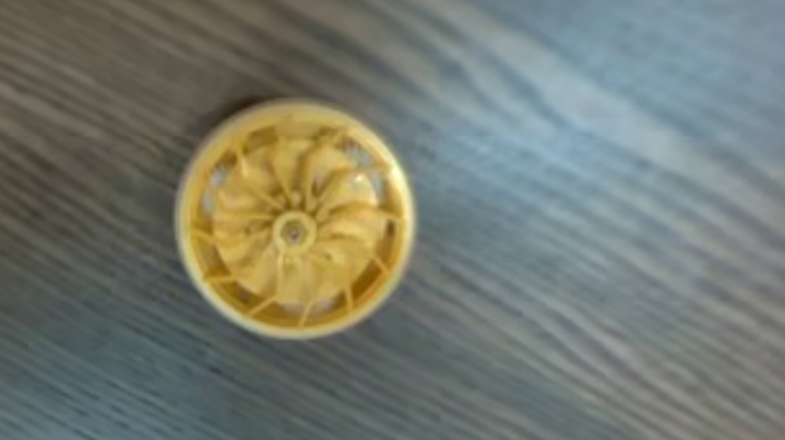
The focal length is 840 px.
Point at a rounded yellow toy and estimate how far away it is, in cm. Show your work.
Pixel: (294, 194)
Endpoints: (196, 154), (395, 287)
Apparent span = sqrt((395 - 196)^2 + (287 - 154)^2) = 239 px
Real span: about 5.1 cm
Depth = focal length * real span / apparent span = 840 * 5.1 / 239 = 17.9 cm
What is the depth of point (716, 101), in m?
0.190
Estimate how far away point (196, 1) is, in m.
0.192
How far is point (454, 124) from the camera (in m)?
0.194
